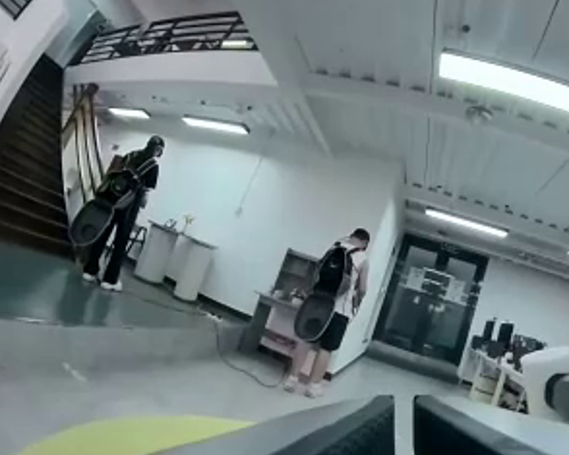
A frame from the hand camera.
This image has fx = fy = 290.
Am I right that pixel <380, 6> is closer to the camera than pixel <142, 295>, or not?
yes
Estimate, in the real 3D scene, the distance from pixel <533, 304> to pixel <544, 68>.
About 12.3 ft, straight-line.
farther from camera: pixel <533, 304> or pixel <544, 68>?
That would be pixel <533, 304>.
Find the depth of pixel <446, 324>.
12.8 ft from the camera.
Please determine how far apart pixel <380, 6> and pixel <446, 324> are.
Somewhere around 13.9 ft.
